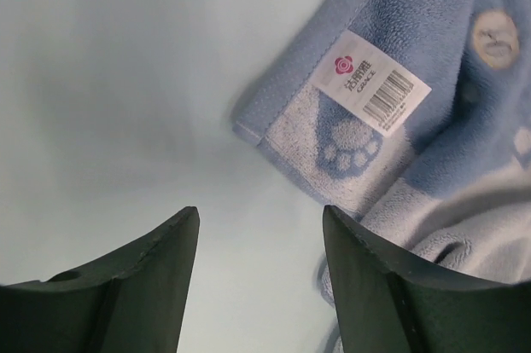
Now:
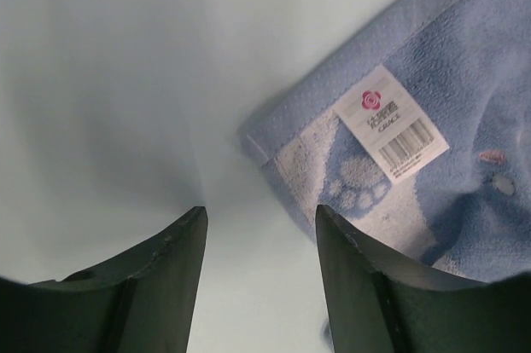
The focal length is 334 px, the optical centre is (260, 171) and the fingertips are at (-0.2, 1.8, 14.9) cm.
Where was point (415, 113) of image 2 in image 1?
[389, 66]
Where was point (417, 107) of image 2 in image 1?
[390, 60]
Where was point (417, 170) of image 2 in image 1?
[404, 118]
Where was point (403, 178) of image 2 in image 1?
[393, 129]
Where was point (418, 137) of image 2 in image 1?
[398, 88]
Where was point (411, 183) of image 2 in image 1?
[402, 132]
